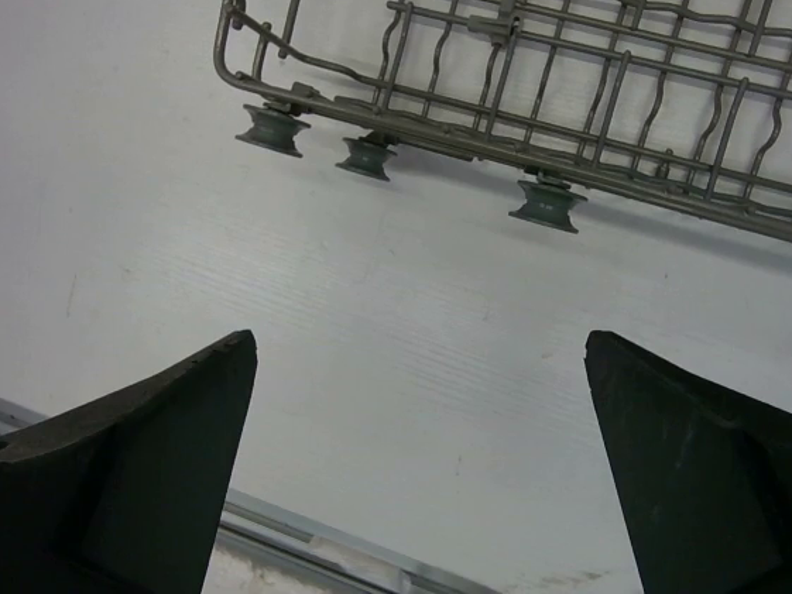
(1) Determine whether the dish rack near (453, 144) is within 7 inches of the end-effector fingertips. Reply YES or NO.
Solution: YES.
